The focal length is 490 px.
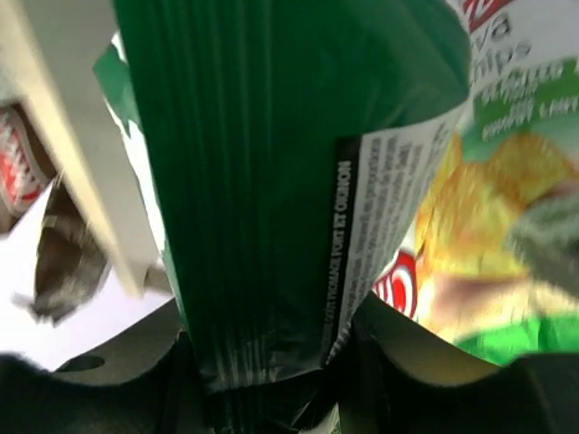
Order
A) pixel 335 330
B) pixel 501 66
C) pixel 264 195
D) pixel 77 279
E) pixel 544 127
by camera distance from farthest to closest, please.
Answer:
pixel 77 279, pixel 501 66, pixel 544 127, pixel 335 330, pixel 264 195

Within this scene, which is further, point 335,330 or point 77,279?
point 77,279

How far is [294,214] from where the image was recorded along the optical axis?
0.071 metres

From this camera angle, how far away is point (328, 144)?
0.211 ft

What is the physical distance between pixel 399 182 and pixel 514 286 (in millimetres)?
182

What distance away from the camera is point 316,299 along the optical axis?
0.086m

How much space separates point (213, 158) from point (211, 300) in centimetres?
2.9

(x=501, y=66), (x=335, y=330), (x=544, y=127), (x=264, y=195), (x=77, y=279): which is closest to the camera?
(x=264, y=195)

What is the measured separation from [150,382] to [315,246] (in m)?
0.031

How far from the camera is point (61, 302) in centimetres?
34.7

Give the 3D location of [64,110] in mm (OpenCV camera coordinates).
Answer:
(-90, -43, 192)

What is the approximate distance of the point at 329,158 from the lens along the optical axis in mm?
66

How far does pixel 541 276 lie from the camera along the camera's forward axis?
0.699 ft

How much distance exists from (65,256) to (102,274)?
0.153 feet

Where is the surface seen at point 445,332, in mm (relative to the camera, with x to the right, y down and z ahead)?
(84, 62, 263)

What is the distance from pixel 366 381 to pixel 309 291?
1.8cm

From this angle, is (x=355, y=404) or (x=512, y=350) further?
(x=512, y=350)

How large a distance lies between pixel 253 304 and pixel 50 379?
0.151 ft

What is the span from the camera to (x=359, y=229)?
0.076m

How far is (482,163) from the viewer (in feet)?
0.774

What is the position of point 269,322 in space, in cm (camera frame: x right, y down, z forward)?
(-0.4, 1.9, 8.8)

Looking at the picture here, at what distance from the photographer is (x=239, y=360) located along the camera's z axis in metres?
0.096

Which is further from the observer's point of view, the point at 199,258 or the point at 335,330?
the point at 335,330
